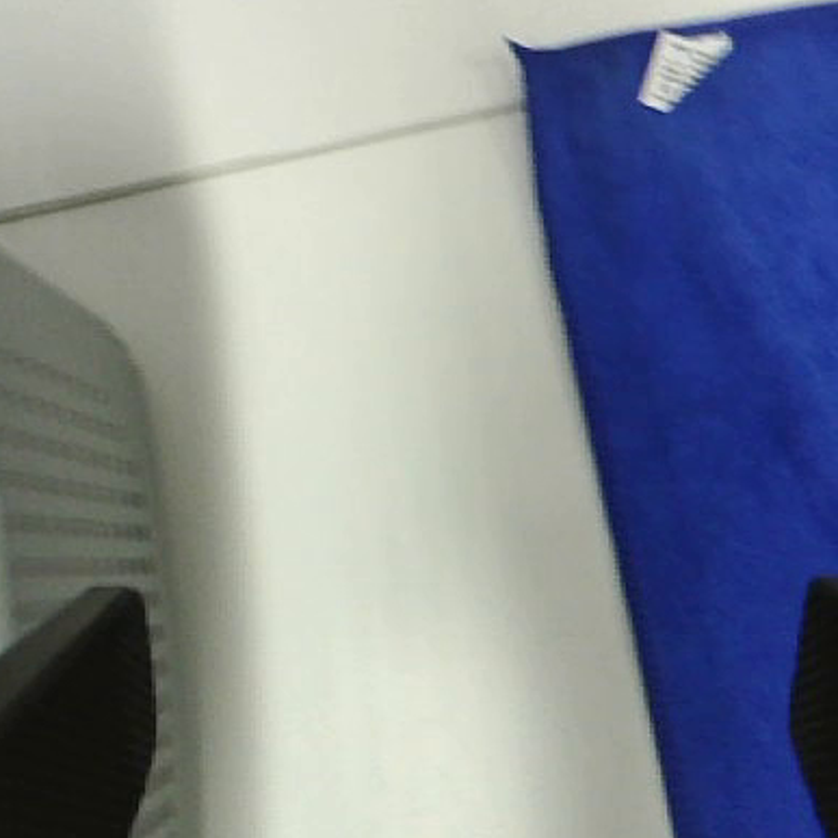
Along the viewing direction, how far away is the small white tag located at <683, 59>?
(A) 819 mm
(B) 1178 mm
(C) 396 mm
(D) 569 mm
C

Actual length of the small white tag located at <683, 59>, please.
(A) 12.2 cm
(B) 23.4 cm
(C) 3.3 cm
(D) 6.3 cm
C

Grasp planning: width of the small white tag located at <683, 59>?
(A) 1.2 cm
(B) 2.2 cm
B

